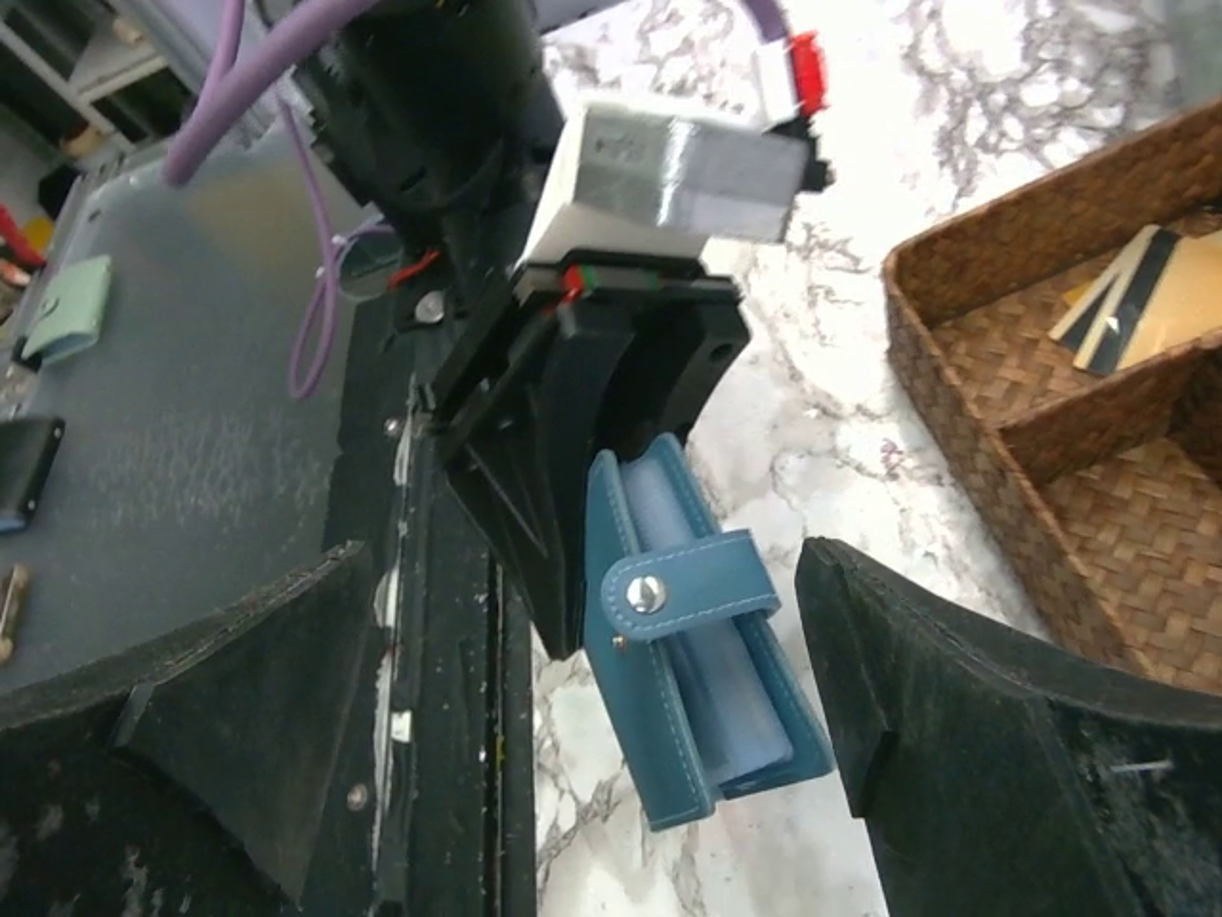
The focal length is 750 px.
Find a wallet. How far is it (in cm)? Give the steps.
Pixel: (711, 715)
Opposite edges: (625, 462), (742, 796)
Apparent span = √((742 − 625)² + (796 − 462)²) = 354 px
Real span ≈ 9.9 cm
Distance from the camera = focal length × real span ÷ apparent span = 750 × 9.9 ÷ 354 = 21.0 cm
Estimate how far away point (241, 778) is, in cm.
9.8
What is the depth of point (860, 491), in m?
0.388
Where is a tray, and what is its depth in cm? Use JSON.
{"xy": [1093, 476], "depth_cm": 35.0}
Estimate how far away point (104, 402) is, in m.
0.671
